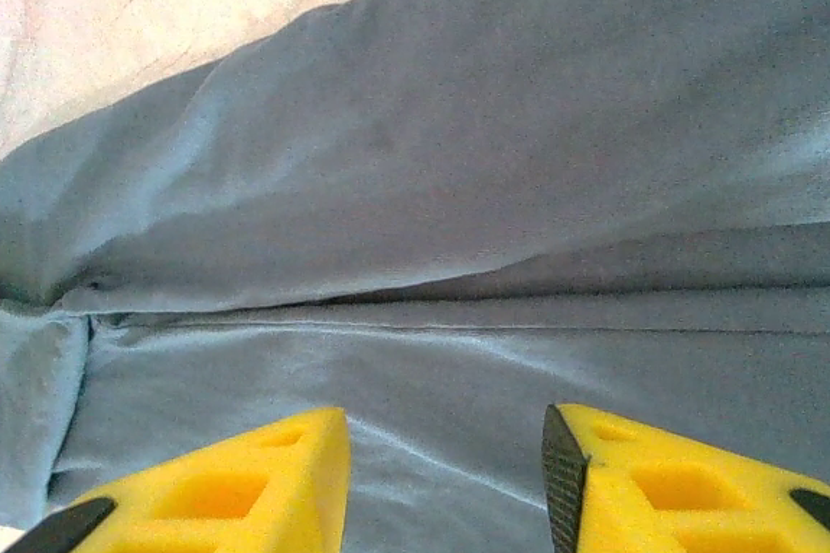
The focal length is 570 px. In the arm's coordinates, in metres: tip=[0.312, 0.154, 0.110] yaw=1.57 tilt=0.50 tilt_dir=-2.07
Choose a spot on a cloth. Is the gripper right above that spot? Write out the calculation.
Cloth: pixel (487, 133)
Going straight down, the gripper lands at: (579, 267)
Offset right in the image ≈ -0.031 m
Offset up in the image ≈ 0.042 m
Image right, in the arm's axes = (cos(yaw), sin(yaw)) = (cos(1.57), sin(1.57)) = (0.001, 1.000)
Image up, in the arm's axes = (-sin(yaw), cos(yaw)) = (-1.000, 0.001)
Move = offset right × image right + offset up × image up = -0.031 × (0.001, 1.000) + 0.042 × (-1.000, 0.001) = (-0.042, -0.031) m
Goal = tip + move = (0.312, 0.154) + (-0.042, -0.031) = (0.270, 0.123) m
Distance to move = √((-0.042)² + (-0.031)²) = 0.052 m
Lined up (within 0.02 m)? 0.052 ≥ 0.02, so no
